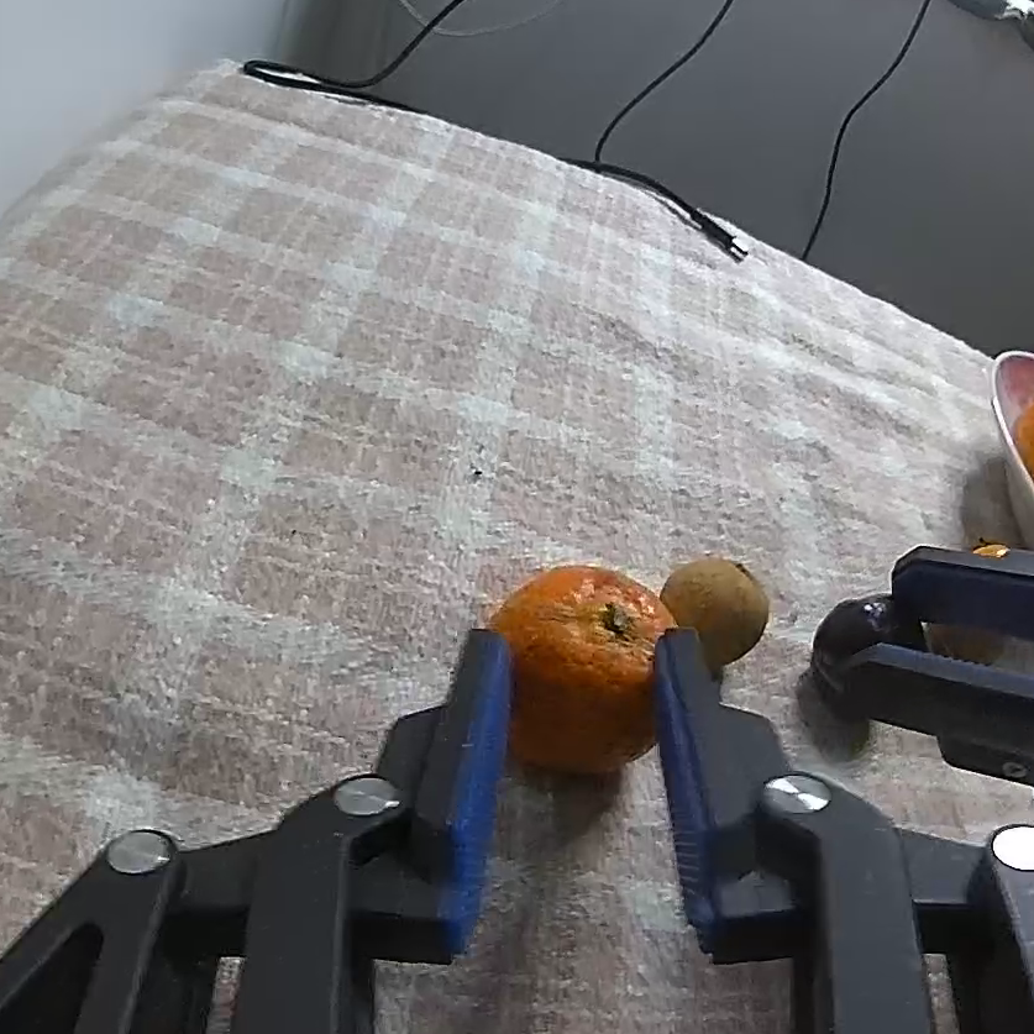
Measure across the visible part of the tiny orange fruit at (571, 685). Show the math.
Real size: about 3.7 cm
Endpoints: (557, 770), (591, 567)
Size in the image = sqrt((591 - 557)^2 + (770 - 567)^2) = 206 px
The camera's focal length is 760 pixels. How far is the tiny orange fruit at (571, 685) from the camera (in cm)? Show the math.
Depth = focal length * real size / size in the image = 760 * 3.7 / 206 = 13.7 cm
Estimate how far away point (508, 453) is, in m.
0.19
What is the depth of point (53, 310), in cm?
15.8
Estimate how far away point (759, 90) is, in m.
0.52
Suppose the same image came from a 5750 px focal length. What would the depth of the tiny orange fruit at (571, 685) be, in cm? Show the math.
Depth = focal length * real size / size in the image = 5750 * 3.7 / 206 = 103.3 cm
